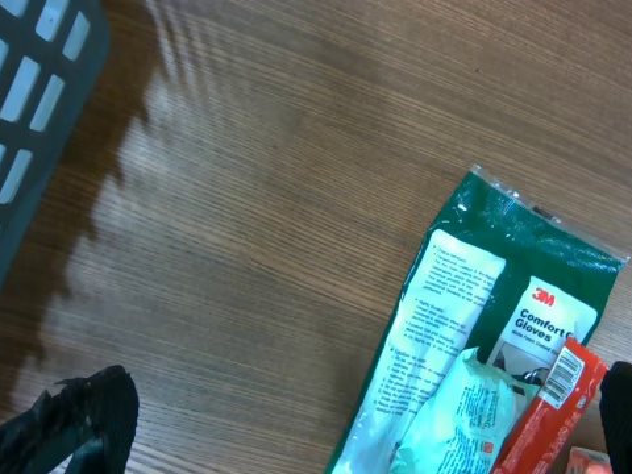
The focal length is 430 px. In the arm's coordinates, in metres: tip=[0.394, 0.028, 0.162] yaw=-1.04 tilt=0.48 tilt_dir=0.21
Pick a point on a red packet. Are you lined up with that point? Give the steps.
Red packet: at (537, 440)
Where the gripper would land: (331, 291)
Gap right in the image ≈ 0.113 m
Gap up in the image ≈ -0.079 m
Image right, in the arm's axes = (cos(yaw), sin(yaw)) = (cos(-1.04), sin(-1.04)) = (0.506, -0.862)
Image up, in the arm's axes = (-sin(yaw), cos(yaw)) = (0.862, 0.506)
Move = gap right · image right + gap up · image up = 0.113 · (0.506, -0.862) + (-0.079) · (0.862, 0.506) = (-0.011, -0.137) m
Goal = tip + move = (0.394, 0.028) + (-0.011, -0.137) = (0.383, -0.109) m
Distance to move = √((-0.011)² + (-0.137)²) = 0.137 m
Lined up (within 0.02 m)? 0.137 ≥ 0.02, so no
